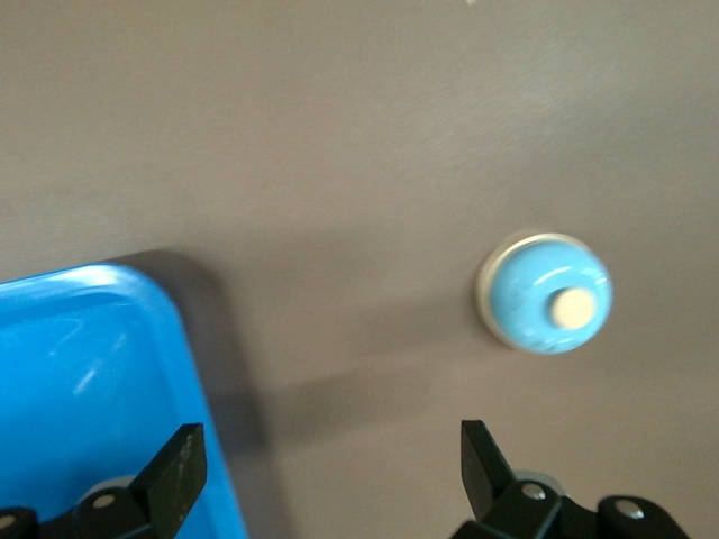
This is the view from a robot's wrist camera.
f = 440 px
If you stretched a string from the surface at (x=428, y=487) straight to the surface at (x=67, y=70), how long would it be (centimetres)? Reply in plain English. -> Roughly 30.3 cm in a straight line.
Please compare the surface at (x=428, y=487) and the surface at (x=382, y=71) and say which is nearer to the camera. Reply in plain English. -> Looks like the surface at (x=382, y=71).
Which one is closer up, the brown desk at (x=337, y=135) or the surface at (x=519, y=492)? Reply in plain English. -> The surface at (x=519, y=492) is nearer the lens.
The surface at (x=356, y=405) is it farther from camera than the surface at (x=539, y=273)? -> Yes.
Does the surface at (x=67, y=70) appear deeper in the image than the surface at (x=274, y=457)? -> No.
